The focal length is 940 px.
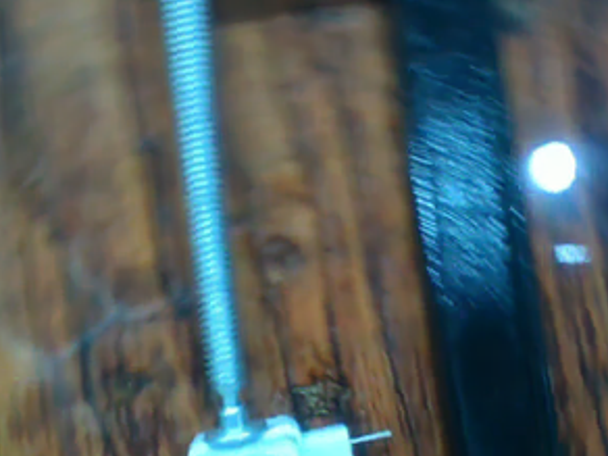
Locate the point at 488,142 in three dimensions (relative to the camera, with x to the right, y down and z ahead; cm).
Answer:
(7.3, -3.4, 37.0)

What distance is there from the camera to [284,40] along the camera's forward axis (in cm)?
37.5

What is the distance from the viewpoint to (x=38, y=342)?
14.44 inches

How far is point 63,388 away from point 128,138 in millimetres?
100

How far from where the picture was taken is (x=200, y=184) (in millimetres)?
352

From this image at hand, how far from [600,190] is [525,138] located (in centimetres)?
3.8

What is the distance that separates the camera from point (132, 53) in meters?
0.371

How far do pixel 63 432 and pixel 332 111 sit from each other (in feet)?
0.536

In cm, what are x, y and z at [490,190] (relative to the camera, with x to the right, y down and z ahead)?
(7.4, -1.5, 37.0)

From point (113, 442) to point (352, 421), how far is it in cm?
9.4

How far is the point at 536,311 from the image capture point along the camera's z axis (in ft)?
1.212

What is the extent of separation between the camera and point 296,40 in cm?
37.5

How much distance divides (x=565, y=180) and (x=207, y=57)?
0.497 ft

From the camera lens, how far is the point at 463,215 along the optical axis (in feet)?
1.214

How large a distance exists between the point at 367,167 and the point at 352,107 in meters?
0.025

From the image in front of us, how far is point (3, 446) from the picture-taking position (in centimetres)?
36.5

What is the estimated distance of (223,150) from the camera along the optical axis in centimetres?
37.3

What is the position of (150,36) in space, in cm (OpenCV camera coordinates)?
(-5.9, -7.4, 37.2)
